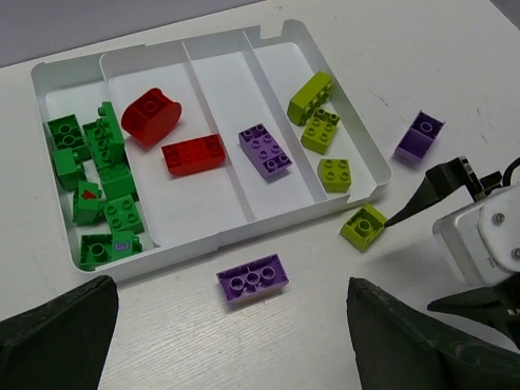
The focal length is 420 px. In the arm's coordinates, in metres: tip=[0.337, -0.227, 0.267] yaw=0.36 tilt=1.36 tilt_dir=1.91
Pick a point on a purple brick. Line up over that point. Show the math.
Purple brick: pixel (251, 279)
Going straight down, the gripper lands at: (214, 386)
Offset right in the picture ≈ 0.033 m
Offset up in the picture ≈ 0.099 m
Picture right, in the arm's axes = (cos(yaw), sin(yaw)) = (cos(0.36), sin(0.36)) = (0.936, 0.352)
Picture up, in the arm's axes = (-sin(yaw), cos(yaw)) = (-0.352, 0.936)
Move = offset right × picture right + offset up × picture up = 0.033 × (0.936, 0.352) + 0.099 × (-0.352, 0.936) = (-0.004, 0.104) m
New position = tip + move = (0.337, -0.227) + (-0.004, 0.104) = (0.333, -0.123) m
Distance to move = √((-0.004)² + 0.104²) = 0.104 m
Lined up already (within 0.02 m)? 0.104 ≥ 0.02, so no
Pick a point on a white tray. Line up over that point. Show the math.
White tray: pixel (368, 162)
Going straight down, the gripper lands at: (214, 386)
Offset right in the picture ≈ 0.168 m
Offset up in the picture ≈ 0.245 m
Picture right, in the arm's axes = (cos(yaw), sin(yaw)) = (cos(0.36), sin(0.36)) = (0.936, 0.352)
Picture up, in the arm's axes = (-sin(yaw), cos(yaw)) = (-0.352, 0.936)
Move = offset right × picture right + offset up × picture up = 0.168 × (0.936, 0.352) + 0.245 × (-0.352, 0.936) = (0.071, 0.288) m
New position = tip + move = (0.337, -0.227) + (0.071, 0.288) = (0.408, 0.061) m
Distance to move = √(0.071² + 0.288²) = 0.297 m
Lined up already (within 0.02 m)? 0.297 ≥ 0.02, so no
